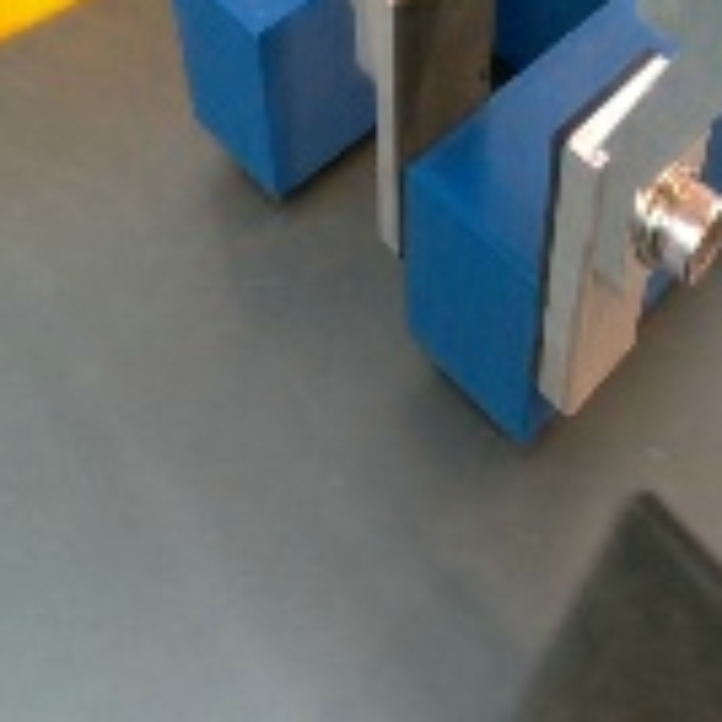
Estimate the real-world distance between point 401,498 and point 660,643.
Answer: approx. 0.060 meters
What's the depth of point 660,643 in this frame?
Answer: approx. 0.100 meters
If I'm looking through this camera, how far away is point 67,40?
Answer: approx. 0.232 meters
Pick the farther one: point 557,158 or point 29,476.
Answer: point 29,476
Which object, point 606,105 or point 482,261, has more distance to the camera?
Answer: point 482,261
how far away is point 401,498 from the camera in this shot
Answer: approx. 0.152 meters
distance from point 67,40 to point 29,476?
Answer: approx. 0.108 meters
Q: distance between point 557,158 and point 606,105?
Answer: approx. 0.009 meters
